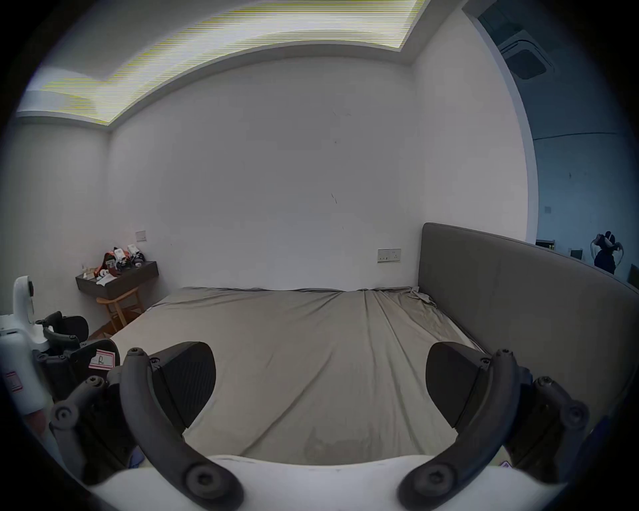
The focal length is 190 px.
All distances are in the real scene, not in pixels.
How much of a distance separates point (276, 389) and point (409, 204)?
1349 millimetres

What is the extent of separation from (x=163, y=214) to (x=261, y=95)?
1.247 meters

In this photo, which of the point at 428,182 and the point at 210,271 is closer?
the point at 428,182

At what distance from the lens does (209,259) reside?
1347mm

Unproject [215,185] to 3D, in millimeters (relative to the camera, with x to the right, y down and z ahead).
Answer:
(-765, -519, 1207)

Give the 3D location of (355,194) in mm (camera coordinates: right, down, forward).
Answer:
(249, -416, 1231)

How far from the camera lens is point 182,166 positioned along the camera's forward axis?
1.154m

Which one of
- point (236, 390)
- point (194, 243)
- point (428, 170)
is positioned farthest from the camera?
point (194, 243)

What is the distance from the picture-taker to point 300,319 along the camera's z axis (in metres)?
1.009

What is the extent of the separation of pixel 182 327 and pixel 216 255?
642 millimetres

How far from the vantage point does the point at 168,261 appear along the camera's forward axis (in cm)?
134.9

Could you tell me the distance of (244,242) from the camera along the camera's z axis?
1314 mm

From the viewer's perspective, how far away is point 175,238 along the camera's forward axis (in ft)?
4.263

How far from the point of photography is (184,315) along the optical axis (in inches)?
38.09

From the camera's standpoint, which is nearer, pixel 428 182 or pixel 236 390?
pixel 236 390

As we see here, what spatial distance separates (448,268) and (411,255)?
0.409m

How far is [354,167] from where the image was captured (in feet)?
3.882

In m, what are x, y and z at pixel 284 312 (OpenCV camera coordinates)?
(-0.207, 0.337, 1.089)

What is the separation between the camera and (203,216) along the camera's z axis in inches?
49.64

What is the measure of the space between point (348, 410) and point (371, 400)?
86 millimetres

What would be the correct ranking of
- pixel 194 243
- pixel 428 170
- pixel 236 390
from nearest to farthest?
1. pixel 236 390
2. pixel 428 170
3. pixel 194 243

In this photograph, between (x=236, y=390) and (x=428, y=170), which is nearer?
(x=236, y=390)

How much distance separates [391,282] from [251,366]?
113.8 cm
